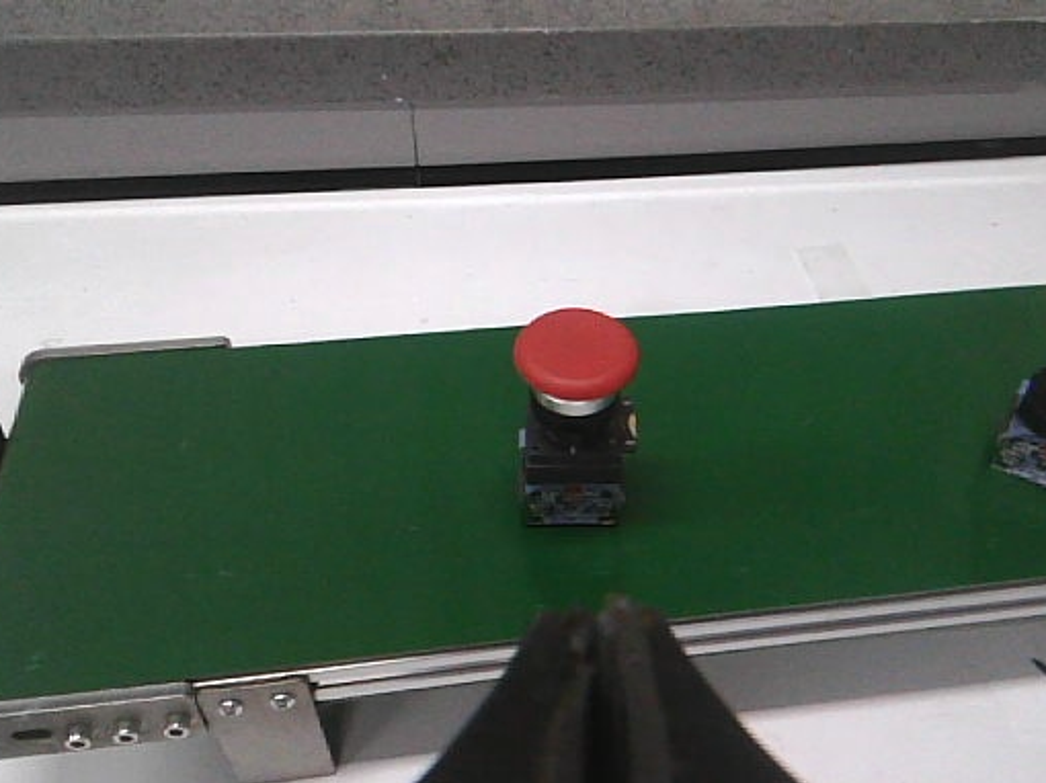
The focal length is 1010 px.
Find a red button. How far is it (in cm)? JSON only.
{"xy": [577, 353], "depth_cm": 31.0}
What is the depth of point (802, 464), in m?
0.378
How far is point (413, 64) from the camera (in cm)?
54.0
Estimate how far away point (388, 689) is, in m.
0.329
